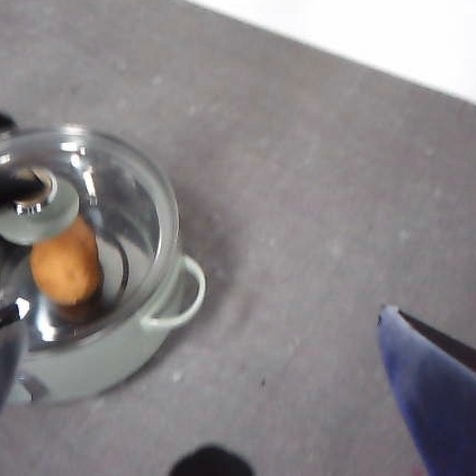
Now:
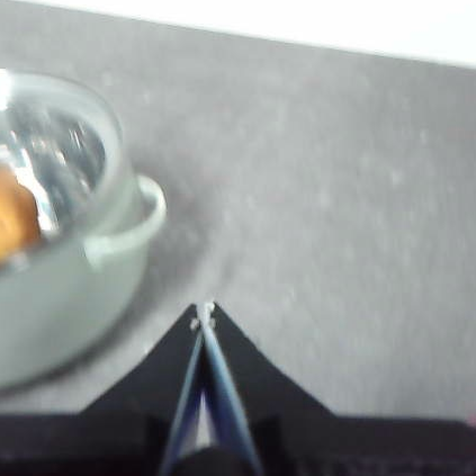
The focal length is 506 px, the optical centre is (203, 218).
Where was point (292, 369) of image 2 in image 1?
[286, 409]
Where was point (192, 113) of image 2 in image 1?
[233, 136]
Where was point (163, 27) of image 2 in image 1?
[215, 23]
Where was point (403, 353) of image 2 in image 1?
[375, 408]
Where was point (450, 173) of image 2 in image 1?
[452, 239]
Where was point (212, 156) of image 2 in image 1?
[245, 189]
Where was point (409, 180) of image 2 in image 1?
[414, 241]
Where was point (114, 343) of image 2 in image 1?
[149, 366]
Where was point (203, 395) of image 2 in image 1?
on the gripper
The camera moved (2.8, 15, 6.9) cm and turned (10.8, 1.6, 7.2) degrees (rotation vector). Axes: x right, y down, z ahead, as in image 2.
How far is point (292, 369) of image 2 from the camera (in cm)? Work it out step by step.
Match in image 1: (286, 409)
Lens distortion: small
Corrected for the turn = (286, 409) rotated by (-10.8, -1.6, -7.2) degrees = (310, 514)
Parallax in y = 514 − 369 = 145 px
Pixels from centre = 514 − 218 = 296 px
Depth = (focal length × move down − pixels from centre × move ahead) ÷ parallax = (506 × 15 − 296 × 6.9) ÷ 145 = (7590 − 2042.4) ÷ 145 = 5547.6 ÷ 145 = 38.3 cm
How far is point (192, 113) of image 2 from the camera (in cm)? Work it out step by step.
Match in image 1: (233, 136)
Lens distortion: small
Corrected for the turn = (233, 136) rotated by (-10.8, -1.6, -7.2) degrees = (214, 230)
Parallax in y = 230 − 113 = 117 px
Pixels from centre = 230 − 218 = 12 px
Depth = (focal length × move down − pixels from centre × move ahead) ÷ parallax = (506 × 15 − 12 × 6.9) ÷ 117 = (7590 − 82.8) ÷ 117 = 7507.2 ÷ 117 = 64.2 cm
